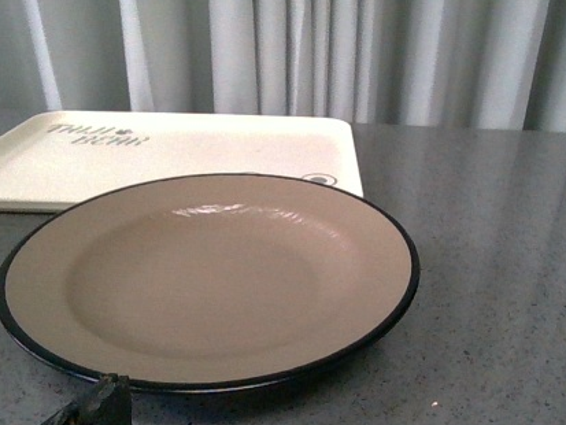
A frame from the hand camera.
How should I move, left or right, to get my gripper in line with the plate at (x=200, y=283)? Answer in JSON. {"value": "left"}
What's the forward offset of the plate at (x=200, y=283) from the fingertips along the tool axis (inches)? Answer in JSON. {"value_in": 8.6}
